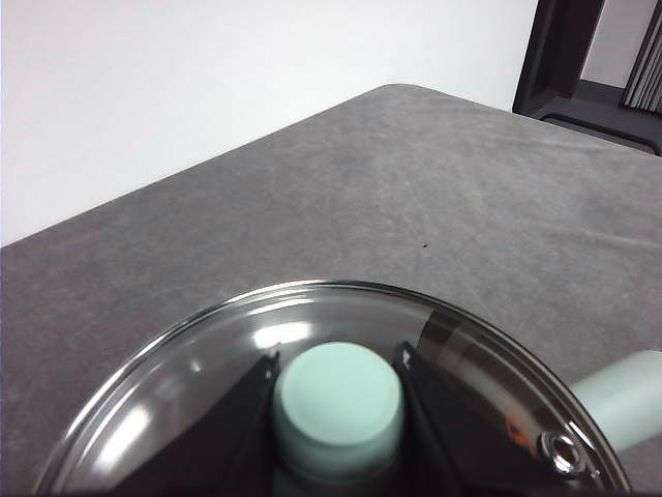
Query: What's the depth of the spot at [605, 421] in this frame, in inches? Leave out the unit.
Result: 7.1
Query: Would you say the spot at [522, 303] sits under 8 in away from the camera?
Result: no
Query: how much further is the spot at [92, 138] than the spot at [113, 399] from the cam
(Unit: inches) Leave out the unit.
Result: 12.0
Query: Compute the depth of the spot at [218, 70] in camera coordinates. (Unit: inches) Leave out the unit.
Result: 21.1
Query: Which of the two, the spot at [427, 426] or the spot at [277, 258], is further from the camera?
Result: spot at [277, 258]
